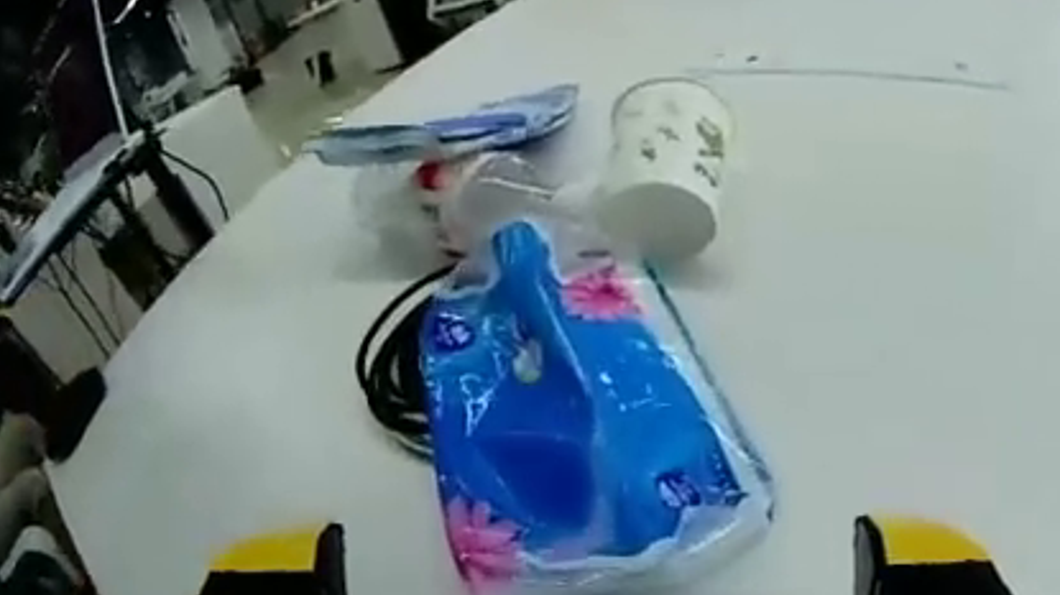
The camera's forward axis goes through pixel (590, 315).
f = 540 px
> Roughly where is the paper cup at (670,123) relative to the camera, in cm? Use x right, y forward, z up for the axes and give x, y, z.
(3.6, 24.9, 8.5)
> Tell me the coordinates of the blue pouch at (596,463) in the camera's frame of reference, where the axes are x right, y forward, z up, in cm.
(0.0, 15.0, -4.7)
